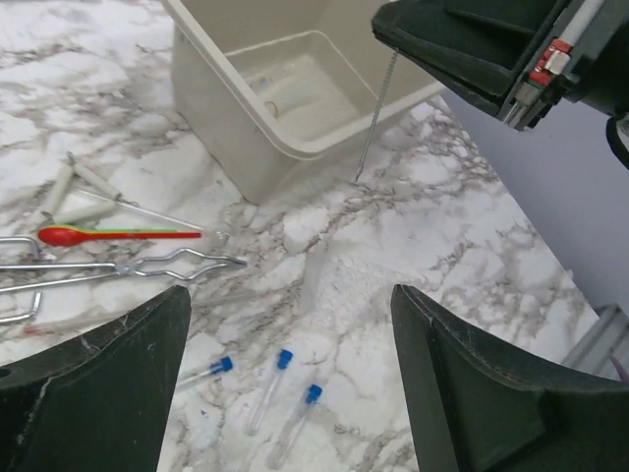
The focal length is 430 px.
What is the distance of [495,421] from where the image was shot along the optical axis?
2.74 inches

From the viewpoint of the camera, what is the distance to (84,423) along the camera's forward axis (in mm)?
76

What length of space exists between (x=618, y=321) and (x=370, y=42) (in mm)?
586

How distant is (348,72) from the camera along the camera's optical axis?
608 millimetres

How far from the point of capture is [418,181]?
0.626 m

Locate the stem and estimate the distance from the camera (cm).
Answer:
(372,124), 41.7 cm

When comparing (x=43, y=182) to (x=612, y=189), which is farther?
(x=612, y=189)

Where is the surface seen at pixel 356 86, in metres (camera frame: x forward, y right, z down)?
(0.609, 0.060, -0.214)

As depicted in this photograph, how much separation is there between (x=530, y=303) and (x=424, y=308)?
1.903 ft

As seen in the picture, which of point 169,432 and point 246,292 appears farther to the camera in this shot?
point 246,292

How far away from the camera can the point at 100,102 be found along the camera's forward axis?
465mm

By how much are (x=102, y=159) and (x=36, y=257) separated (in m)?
0.121

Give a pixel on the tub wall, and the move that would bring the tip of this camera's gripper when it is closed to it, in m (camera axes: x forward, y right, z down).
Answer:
(228, 128), offset (0.270, -0.077, -0.126)

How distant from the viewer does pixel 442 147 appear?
686mm

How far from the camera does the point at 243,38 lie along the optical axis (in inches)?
20.20

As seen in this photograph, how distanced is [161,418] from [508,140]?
741 millimetres

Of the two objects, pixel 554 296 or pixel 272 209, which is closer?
pixel 272 209

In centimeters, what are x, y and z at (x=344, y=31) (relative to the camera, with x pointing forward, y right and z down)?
(58.1, 4.1, -27.8)

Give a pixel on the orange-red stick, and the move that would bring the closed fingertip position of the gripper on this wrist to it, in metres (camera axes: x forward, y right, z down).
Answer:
(118,235), offset (0.261, -0.182, -0.021)

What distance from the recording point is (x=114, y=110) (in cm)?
46.9
